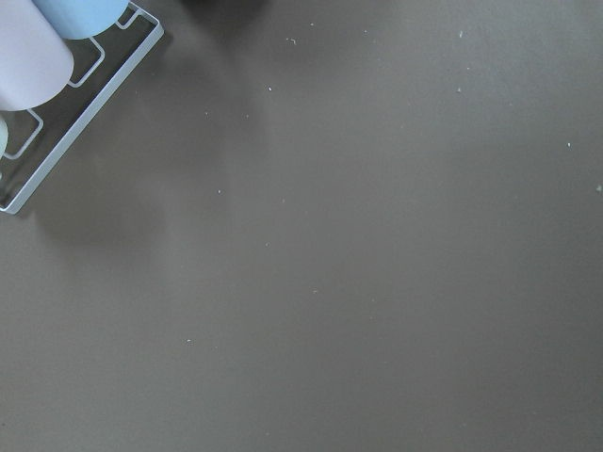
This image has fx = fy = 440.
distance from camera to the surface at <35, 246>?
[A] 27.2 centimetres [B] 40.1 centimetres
[B]
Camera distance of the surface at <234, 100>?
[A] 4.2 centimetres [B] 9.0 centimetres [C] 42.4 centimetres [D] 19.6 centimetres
[C]
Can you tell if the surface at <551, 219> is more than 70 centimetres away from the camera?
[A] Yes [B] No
[B]
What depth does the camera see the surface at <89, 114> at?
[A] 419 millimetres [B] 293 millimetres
[A]
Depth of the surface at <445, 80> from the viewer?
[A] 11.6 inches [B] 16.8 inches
[B]
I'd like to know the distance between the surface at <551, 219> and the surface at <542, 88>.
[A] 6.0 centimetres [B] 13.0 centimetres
[B]
